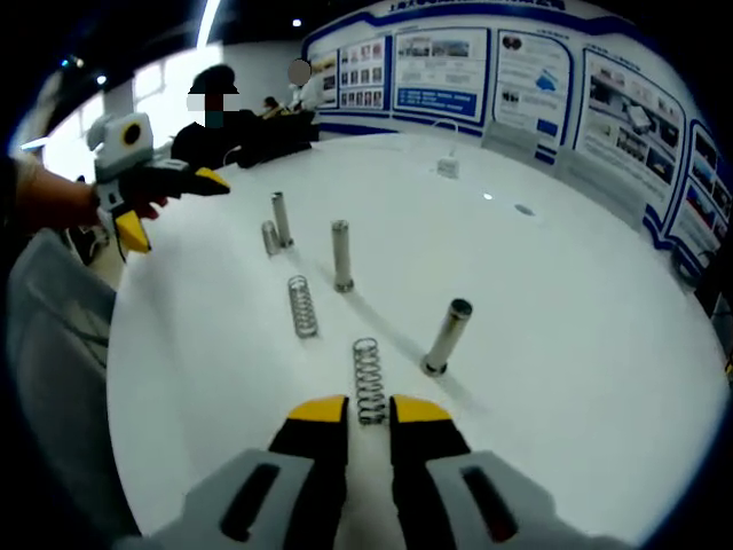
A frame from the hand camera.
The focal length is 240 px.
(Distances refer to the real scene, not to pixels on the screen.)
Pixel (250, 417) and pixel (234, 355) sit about 5cm from each other.
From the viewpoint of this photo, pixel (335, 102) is 300cm away.
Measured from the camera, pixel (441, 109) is 189cm away.
